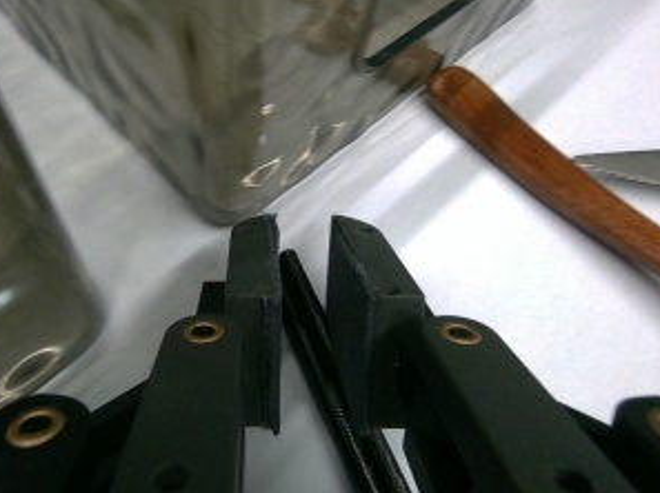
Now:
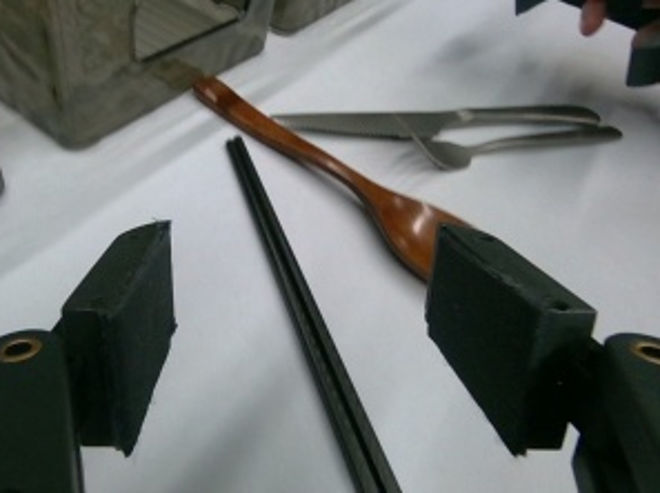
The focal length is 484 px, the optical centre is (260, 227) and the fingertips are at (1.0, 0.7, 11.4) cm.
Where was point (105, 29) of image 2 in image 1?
[323, 25]
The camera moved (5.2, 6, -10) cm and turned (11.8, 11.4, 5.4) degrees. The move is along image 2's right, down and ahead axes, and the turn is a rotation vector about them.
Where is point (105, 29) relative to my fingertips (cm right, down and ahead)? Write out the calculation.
Same point in image 1: (323, 25)
Lens distortion: small
With the camera's turn undone = (323, 25) rotated by (-11.8, -11.4, -5.4) degrees = (212, 134)
Parallax in x = 212 − 105 = 107 px
Pixels from centre = 212 − 260 = -48 px
Depth = (focal length × move right − pixels from centre × move ahead) / parallax = (484 × 5.2 − (-48) × (-10)) / 107 = (2516.8 − 480) / 107 = 2036.8 / 107 = 19.0 cm
Right of the camera = (x − centre x) × depth / focal length = (105 − 260) × 19.0 / 484 = -6.1 cm
Down from the camera = (y − centre y) × depth / focal length = (29 − 227) × 19.0 / 484 = -7.8 cm
From the fingertips = (right, down, depth) − fingertips = (-6.1, -7.8, 19.0) − (1.0, 0.7, 11.4) = (-7.1, -8.5, 7.6) cm
Would the fingertips close on that exact spot? no
